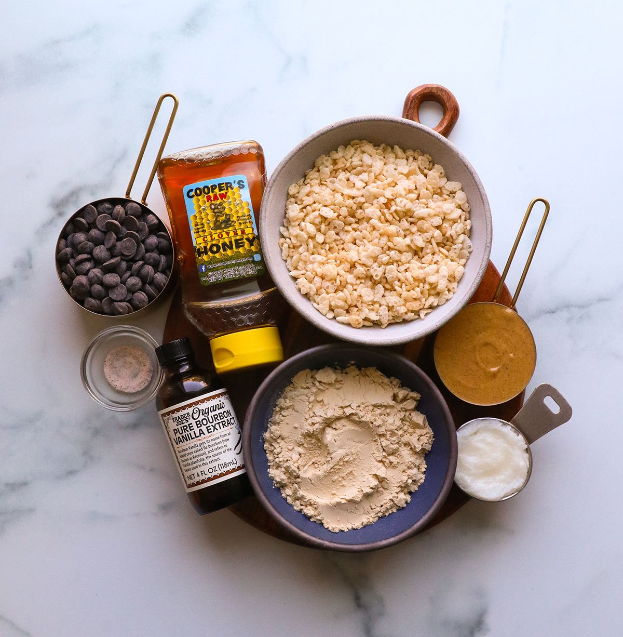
Give me a length estimate for the stainless steel measuring cup at <130, 200>.
Answer:
approx. 16.7 cm
Compared to 10 cm, is the white ceramic bowl at <378, 137> wider? Return a boolean.
Answer:
true
What is the depth value of the white ceramic bowl at <378, 137>?
Answer:
approx. 63.8 cm
The vanilla extract bottle at <200, 430> — how wide is it in reality?
Answer:
approx. 4.9 cm
narrower than 6 cm, the rice crispy cereal in bowl at <377, 235>? Return a boolean.
Answer:
false
Measured side to side, is the plastic honey bottle at <222, 250> larger than 3 cm? Return a boolean.
Answer:
true
Work out how long the vanilla extract bottle at <200, 430> is.
Answer:
approx. 11.9 cm
Looking at the picture, what's the actual width of the blue ceramic bowl at <390, 521>?
Answer:
approx. 15.0 cm
